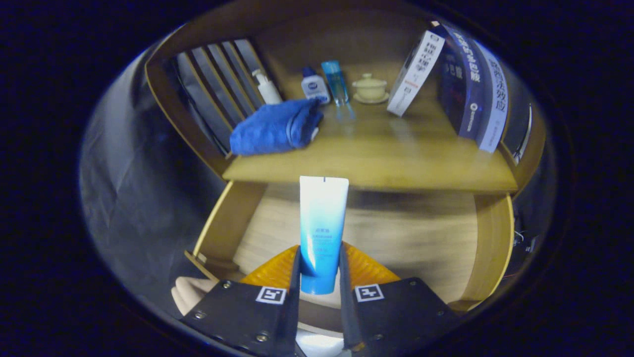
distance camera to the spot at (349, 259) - 108 mm
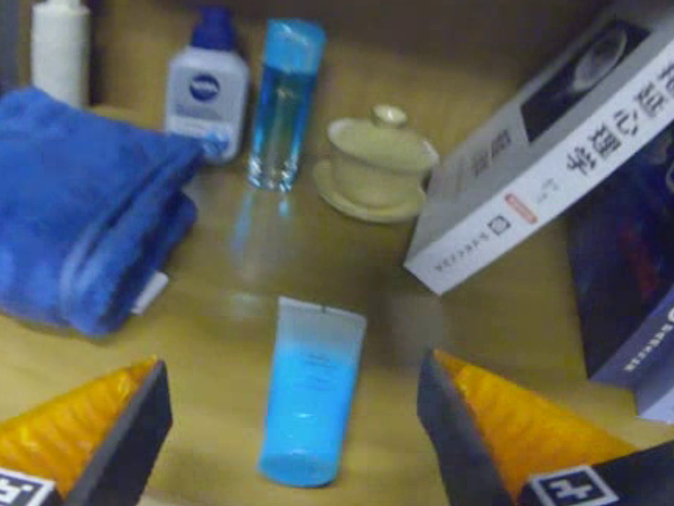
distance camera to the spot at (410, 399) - 242 mm
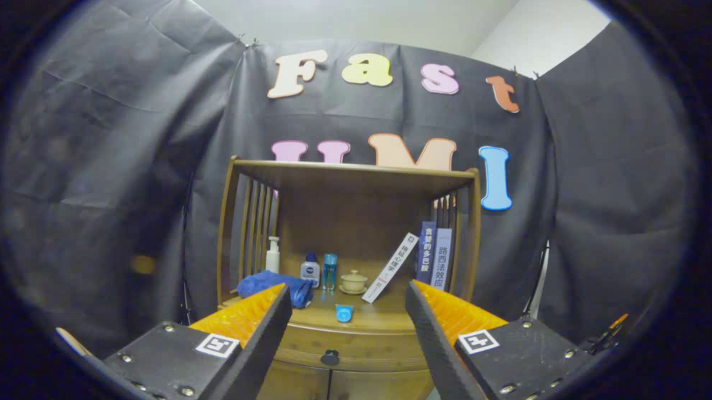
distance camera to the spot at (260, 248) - 649 mm
